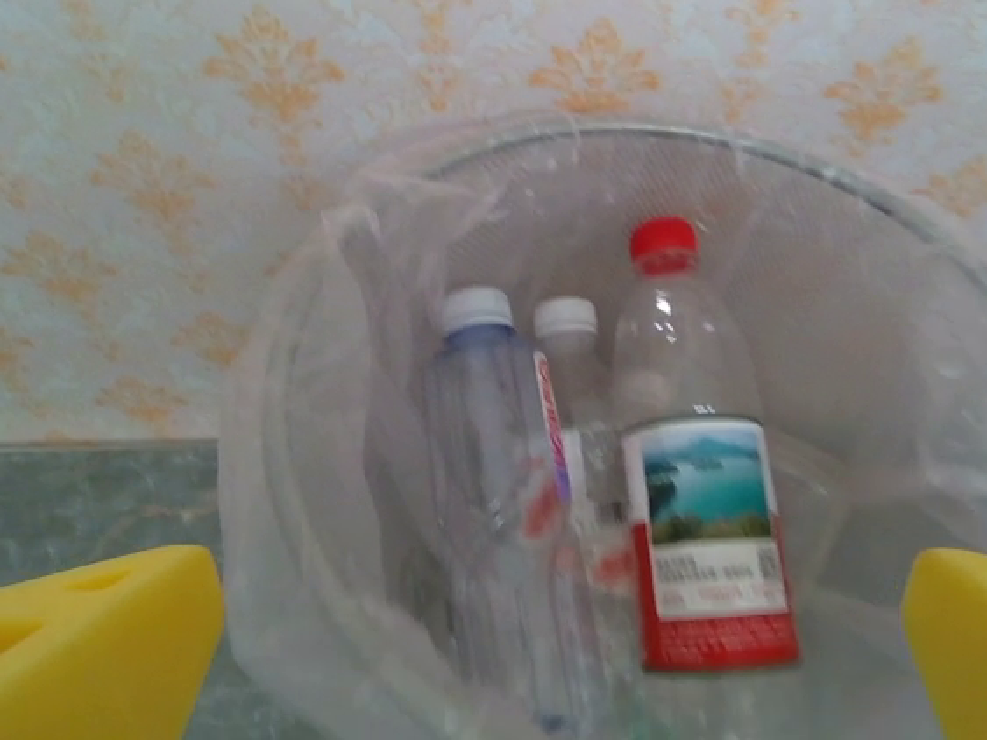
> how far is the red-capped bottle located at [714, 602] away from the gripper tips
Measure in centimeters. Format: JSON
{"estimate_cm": 17.5}
